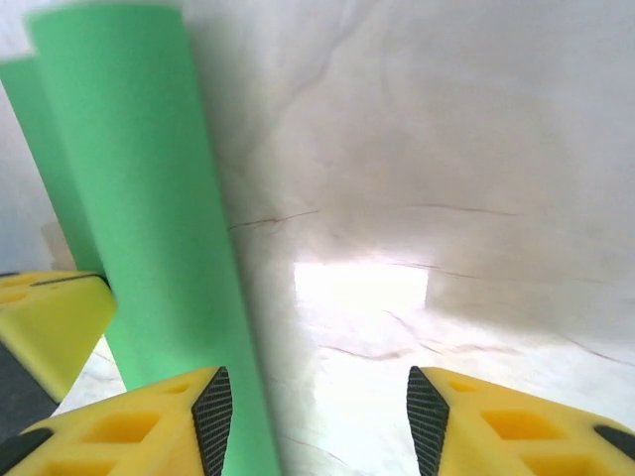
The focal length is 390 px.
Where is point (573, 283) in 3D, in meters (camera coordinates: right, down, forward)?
(0.061, 0.010, 0.090)

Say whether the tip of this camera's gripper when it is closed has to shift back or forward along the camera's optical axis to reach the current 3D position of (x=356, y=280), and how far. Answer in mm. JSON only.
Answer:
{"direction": "forward", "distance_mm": 18}

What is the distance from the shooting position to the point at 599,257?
3.40 inches

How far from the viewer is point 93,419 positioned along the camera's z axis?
0.219 ft

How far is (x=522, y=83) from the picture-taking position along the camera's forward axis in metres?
0.078

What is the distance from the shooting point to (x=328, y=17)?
85 millimetres

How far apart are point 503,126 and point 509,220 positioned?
0.85 inches

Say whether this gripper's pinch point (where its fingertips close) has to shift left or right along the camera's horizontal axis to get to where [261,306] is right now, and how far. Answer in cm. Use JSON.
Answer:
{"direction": "left", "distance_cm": 1.8}

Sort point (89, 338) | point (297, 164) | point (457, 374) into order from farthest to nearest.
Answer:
point (89, 338) > point (297, 164) > point (457, 374)

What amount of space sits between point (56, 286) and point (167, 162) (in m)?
0.073

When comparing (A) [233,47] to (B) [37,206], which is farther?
(B) [37,206]

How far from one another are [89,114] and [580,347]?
129 mm

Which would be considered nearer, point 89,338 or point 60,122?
point 60,122

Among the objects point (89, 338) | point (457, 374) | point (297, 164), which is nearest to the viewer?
point (457, 374)

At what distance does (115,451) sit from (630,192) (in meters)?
0.106

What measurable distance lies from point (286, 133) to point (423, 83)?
35 mm

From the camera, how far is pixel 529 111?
8.0 cm

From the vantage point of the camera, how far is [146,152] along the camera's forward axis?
90mm

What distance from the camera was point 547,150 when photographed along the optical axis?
81mm

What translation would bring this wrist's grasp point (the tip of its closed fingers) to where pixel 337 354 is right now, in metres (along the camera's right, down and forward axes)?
(0.006, 0.002, 0.032)

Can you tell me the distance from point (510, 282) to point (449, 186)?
0.029 metres

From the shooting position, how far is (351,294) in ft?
0.371

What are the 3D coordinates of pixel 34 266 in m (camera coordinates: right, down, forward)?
(-0.117, 0.011, 0.163)

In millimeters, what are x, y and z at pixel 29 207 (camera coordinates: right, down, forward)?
(-109, -12, 148)

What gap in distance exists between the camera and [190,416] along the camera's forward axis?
0.068m

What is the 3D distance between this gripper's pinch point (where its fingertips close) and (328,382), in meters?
0.040

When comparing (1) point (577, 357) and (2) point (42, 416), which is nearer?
(1) point (577, 357)
